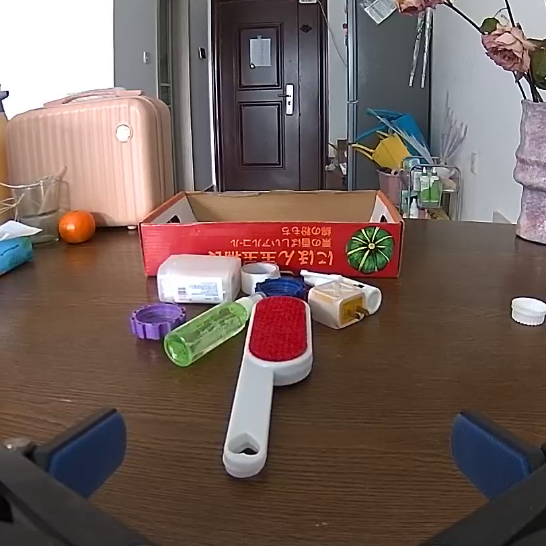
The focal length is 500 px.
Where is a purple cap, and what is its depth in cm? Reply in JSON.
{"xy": [152, 321], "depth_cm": 47.9}
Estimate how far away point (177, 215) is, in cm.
74.8
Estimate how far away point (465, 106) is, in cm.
217.6
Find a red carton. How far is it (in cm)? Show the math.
Location: (335, 232)
Endpoints: (140, 234), (402, 234)
Size in pixels = 402 - 140 = 262 px
True size ≈ 32.3 cm
Depth = focal length × true size / size in pixels = 500 × 32.3 / 262 = 61.6 cm
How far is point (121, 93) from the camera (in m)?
0.842
